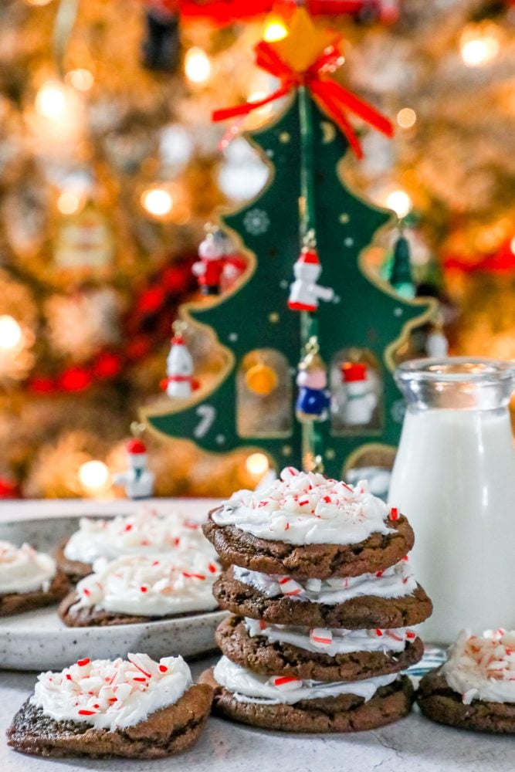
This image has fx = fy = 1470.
wondering how long the cookie with white frosting near <326, 599> is
Measure in meters.
0.076
Where along the depth axis is the red ribbon bow, counting from the camera? Measure in meters.
0.696
Roughly how long would you say the chocolate cookie near <323, 611> is? Measure in meters.
0.074
How far into the scene is the chocolate cookie near <323, 611>, counting from the camera? Measure in meters.
0.507
